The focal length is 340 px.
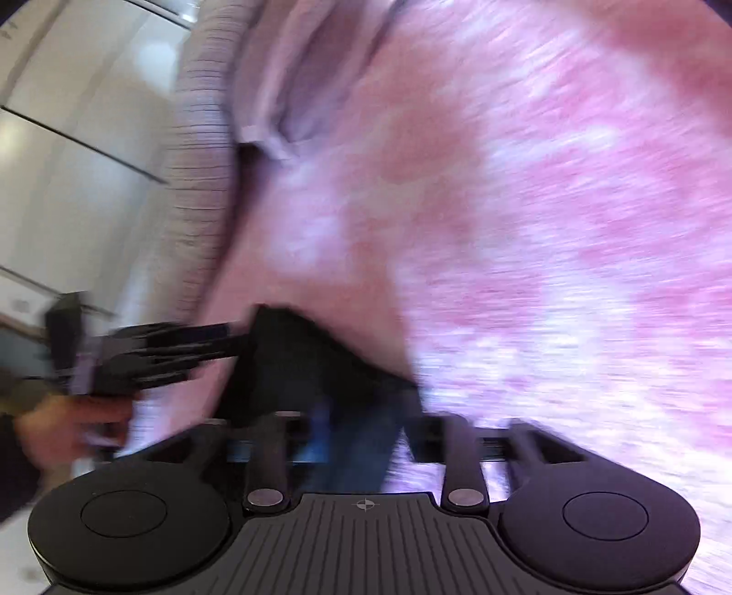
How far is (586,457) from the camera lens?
6.2 centimetres

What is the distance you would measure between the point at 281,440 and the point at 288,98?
0.46 meters

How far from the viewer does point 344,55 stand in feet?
1.23

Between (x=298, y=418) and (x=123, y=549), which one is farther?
(x=298, y=418)

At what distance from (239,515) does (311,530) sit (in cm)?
1.5

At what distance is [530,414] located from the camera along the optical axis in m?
0.14

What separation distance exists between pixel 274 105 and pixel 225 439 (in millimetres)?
449

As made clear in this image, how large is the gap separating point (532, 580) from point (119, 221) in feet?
6.78

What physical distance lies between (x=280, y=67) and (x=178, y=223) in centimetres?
29.7

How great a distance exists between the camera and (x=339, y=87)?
396 mm

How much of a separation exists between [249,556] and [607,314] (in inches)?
6.35

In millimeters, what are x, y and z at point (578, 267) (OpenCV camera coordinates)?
(108, -24, 142)

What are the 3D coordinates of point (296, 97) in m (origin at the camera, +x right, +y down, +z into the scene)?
(-0.089, -0.299, 0.389)

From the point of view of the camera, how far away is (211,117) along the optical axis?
420 mm

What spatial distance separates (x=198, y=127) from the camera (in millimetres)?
425

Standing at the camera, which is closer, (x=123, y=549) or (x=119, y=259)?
(x=123, y=549)

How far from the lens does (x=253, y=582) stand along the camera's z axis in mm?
35

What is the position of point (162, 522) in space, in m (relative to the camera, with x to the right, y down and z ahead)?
(-0.035, 0.036, 0.043)

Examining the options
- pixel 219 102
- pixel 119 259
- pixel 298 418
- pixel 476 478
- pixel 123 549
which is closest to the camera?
pixel 123 549

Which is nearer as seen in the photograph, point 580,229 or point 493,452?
point 493,452

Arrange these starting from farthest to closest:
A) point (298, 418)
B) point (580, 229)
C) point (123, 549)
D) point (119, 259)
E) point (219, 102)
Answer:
point (119, 259) > point (219, 102) > point (580, 229) > point (298, 418) > point (123, 549)

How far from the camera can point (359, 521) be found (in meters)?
0.05

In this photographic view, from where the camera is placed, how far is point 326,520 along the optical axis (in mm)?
50
